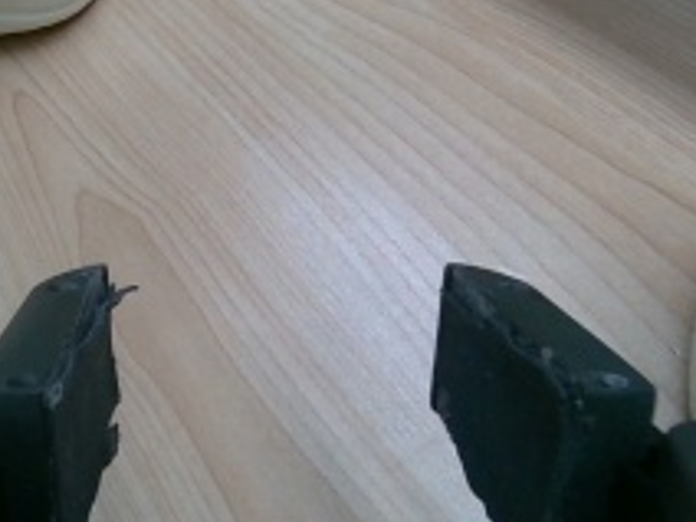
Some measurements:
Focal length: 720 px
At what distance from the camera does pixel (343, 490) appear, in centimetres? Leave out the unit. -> 16.6
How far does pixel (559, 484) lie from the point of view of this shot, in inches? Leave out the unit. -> 3.0
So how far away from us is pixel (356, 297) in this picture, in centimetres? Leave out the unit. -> 19.1
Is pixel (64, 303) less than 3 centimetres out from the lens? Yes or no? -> No.
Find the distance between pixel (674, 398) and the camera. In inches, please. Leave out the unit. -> 6.8
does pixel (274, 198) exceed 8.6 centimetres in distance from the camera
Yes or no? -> Yes.
